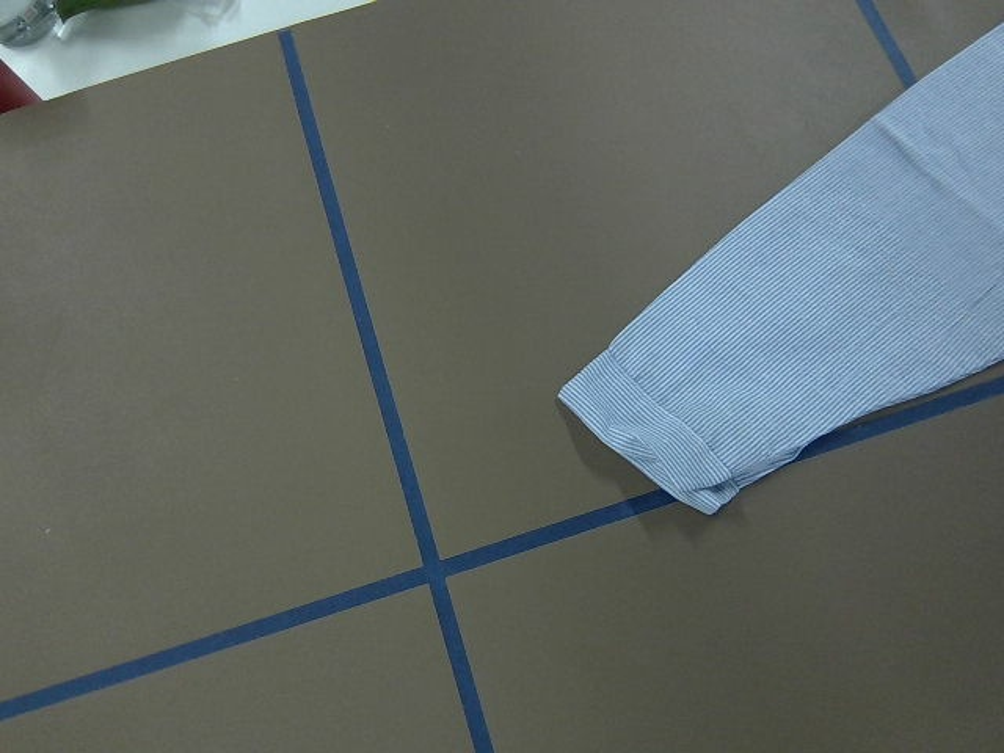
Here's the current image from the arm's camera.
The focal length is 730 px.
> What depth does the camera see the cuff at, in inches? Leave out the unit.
17.3
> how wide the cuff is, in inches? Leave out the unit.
1.5
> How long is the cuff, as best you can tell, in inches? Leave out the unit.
4.4
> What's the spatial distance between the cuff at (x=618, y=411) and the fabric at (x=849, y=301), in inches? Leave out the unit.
6.4
